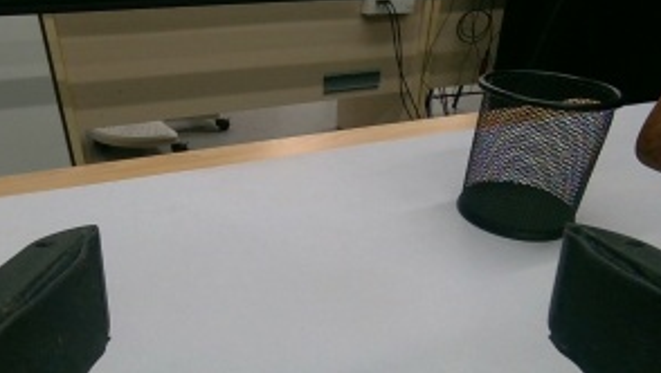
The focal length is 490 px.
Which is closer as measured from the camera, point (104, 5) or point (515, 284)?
point (515, 284)

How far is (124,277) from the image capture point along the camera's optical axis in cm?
28.6

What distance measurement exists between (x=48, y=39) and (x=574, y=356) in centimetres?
139.5

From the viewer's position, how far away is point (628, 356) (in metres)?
0.082

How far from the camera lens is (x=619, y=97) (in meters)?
0.330

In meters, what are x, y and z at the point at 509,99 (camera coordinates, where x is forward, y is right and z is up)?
(0.325, 0.111, 0.054)

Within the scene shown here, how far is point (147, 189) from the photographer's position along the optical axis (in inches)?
15.46

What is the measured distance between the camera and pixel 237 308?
269 millimetres

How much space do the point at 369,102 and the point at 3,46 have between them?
1274 mm

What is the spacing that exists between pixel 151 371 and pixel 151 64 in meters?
1.276

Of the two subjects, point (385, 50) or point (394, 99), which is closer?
point (385, 50)

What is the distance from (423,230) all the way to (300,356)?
0.154 meters

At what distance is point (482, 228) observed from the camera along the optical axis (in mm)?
364

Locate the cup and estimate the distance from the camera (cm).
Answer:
[533,153], 33.0 cm

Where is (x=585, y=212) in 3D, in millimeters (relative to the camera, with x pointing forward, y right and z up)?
(398, 195, -21)

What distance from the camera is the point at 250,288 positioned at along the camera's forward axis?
28.6 cm

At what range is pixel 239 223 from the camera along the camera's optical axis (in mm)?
353
